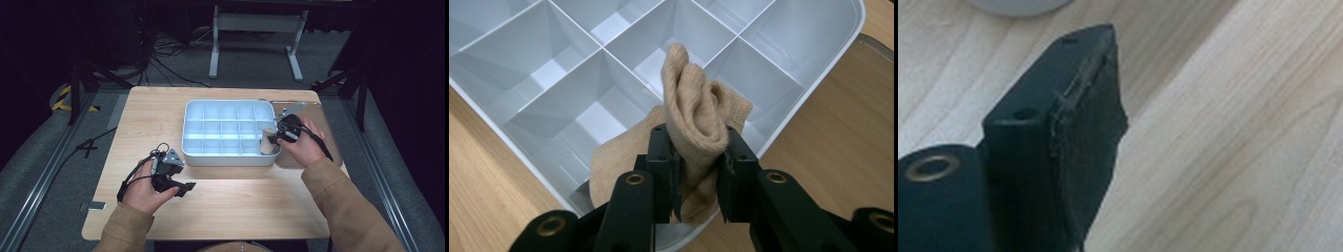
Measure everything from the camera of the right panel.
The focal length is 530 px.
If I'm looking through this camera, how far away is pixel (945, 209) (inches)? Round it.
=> 3 inches
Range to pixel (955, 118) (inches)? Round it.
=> 8 inches
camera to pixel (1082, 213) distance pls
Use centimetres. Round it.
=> 9 centimetres
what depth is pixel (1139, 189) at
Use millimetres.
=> 180 millimetres
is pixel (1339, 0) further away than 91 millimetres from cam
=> yes
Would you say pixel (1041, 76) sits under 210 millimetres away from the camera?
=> yes
